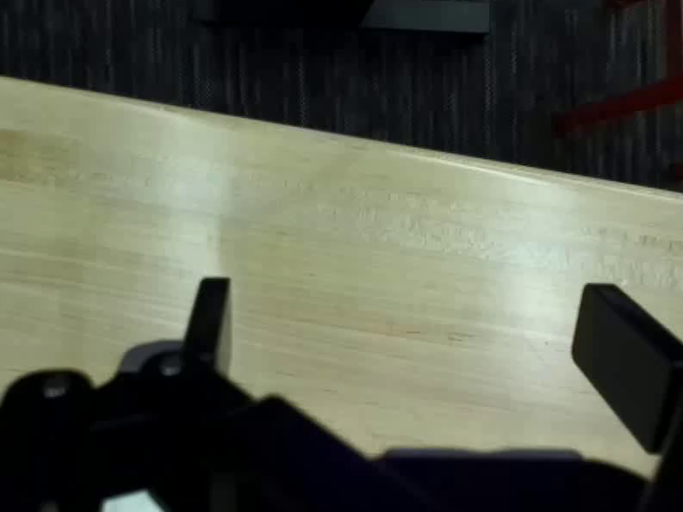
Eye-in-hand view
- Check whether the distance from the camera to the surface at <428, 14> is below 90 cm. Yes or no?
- no
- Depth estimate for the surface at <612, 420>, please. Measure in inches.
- approx. 14.2 in
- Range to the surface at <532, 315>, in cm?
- approx. 35.2 cm
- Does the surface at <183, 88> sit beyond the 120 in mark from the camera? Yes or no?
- no
